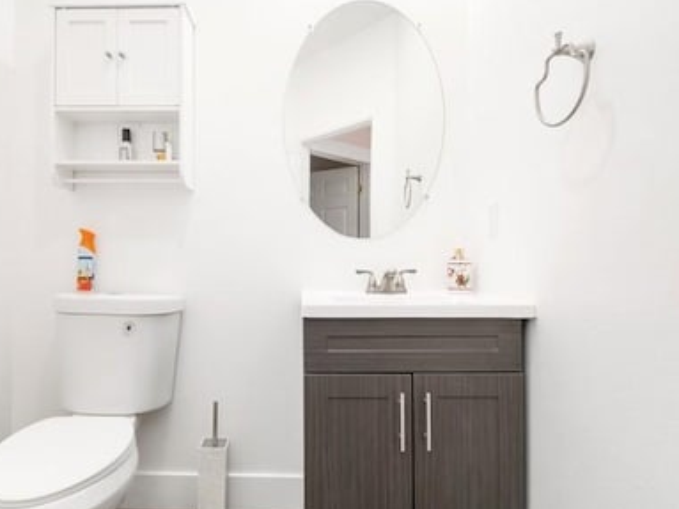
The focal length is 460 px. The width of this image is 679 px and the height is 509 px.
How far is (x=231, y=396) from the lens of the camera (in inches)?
68.8

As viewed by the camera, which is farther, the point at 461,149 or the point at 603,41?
the point at 461,149

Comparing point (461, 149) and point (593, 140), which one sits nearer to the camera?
point (593, 140)

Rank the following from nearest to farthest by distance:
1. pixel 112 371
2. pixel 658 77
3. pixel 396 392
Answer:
pixel 658 77 → pixel 396 392 → pixel 112 371

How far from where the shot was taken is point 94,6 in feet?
5.09

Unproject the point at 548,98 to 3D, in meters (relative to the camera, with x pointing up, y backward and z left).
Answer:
(0.41, -1.30, -0.55)

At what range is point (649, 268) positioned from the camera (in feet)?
2.92

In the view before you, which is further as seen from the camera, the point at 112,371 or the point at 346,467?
the point at 112,371

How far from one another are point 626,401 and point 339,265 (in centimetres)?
105

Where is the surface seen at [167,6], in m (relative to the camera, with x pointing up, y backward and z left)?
(0.86, -1.58, 0.61)

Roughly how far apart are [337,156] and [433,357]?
2.93 feet

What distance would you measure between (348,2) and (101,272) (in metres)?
1.42

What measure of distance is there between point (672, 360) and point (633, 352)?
9 cm

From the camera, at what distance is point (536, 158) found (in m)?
1.35

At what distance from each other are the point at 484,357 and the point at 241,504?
1.11 m

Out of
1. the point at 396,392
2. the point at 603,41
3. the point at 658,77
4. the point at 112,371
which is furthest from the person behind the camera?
the point at 112,371

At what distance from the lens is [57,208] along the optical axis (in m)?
1.71

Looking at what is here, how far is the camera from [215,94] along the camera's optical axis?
5.77ft

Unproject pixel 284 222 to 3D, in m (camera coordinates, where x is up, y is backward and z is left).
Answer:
(0.12, -1.78, 0.22)

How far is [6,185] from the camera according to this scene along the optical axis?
1.65 meters

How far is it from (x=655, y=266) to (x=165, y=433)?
1638 millimetres

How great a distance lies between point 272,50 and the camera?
1.79 m

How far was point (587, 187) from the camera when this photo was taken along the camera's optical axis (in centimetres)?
109
